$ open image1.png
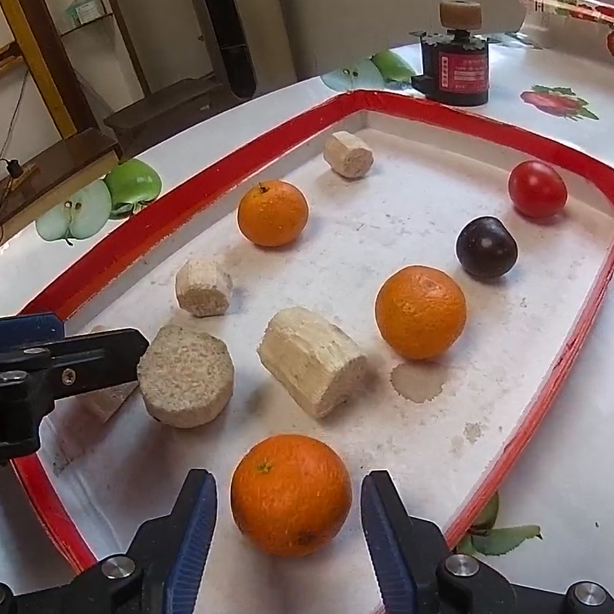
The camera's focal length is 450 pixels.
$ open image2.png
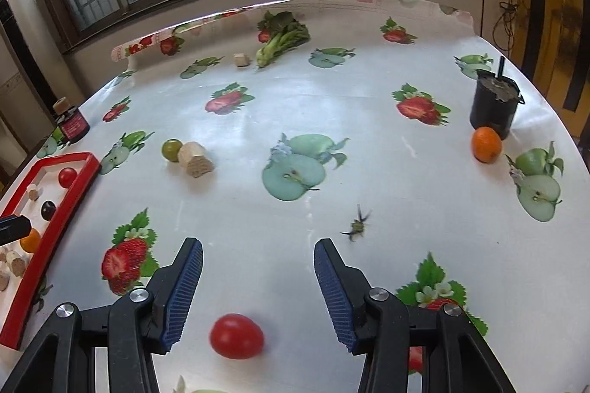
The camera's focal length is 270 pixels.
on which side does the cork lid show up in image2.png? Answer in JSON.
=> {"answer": "left"}
